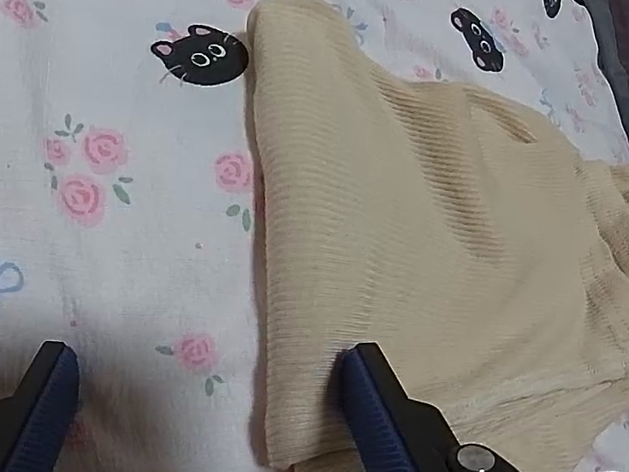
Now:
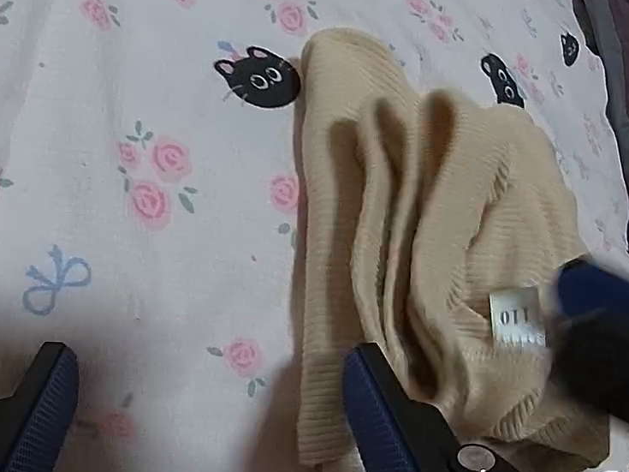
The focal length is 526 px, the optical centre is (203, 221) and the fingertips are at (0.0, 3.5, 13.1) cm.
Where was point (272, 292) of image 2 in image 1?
[225, 281]
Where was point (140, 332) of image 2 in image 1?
[79, 335]
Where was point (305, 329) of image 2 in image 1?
[268, 317]
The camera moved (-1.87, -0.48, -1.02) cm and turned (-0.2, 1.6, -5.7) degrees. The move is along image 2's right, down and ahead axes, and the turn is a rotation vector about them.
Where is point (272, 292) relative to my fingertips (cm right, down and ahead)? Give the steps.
Same point in image 1: (225, 281)
Lens distortion: small
Without the rotation = (225, 281) rotated by (0.2, -1.6, 5.7) degrees = (204, 280)
Shift in x = 204 − 272 = -68 px
Pixels from centre = 204 − 203 = 1 px
Depth = (focal length × move right − pixels from centre × move ahead) / shift = (526 × (-1.87) − 1 × (-1.02)) / (-68) = (-983.62 − (-1.02)) / (-68) = -982.6 / (-68) = 14.5 cm
Right of the camera = (x − centre x) × depth / focal length = (272 − 203) × 14.5 / 526 = 1.9 cm
Down from the camera = (y − centre y) × depth / focal length = (292 − 221) × 14.5 / 526 = 2.0 cm
Offset = (right, down, depth) − fingertips = (1.9, 2.0, 14.5) − (0.0, 3.5, 13.1) = (1.9, -1.5, 1.4) cm
Between the fingers? no
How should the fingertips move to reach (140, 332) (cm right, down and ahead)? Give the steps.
Same point in image 1: (79, 335)
Lens distortion: small
Without the rotation = (79, 335) rotated by (0.2, -1.6, 5.7) degrees = (53, 320)
Shift in x = 53 − 140 = -87 px
Pixels from centre = 53 − 203 = -150 px
Depth = (focal length × move right − pixels from centre × move ahead) / shift = (526 × (-1.87) − (-150) × (-1.02)) / (-87) = (-983.62 − 153) / (-87) = -1136.62 / (-87) = 13.1 cm
Right of the camera = (x − centre x) × depth / focal length = (140 − 203) × 13.1 / 526 = -1.6 cm
Down from the camera = (y − centre y) × depth / focal length = (332 − 221) × 13.1 / 526 = 2.8 cm
Offset = (right, down, depth) − fingertips = (-1.6, 2.8, 13.1) − (0.0, 3.5, 13.1) = (-1.6, -0.7, 0.0) cm
Between the fingers? yes
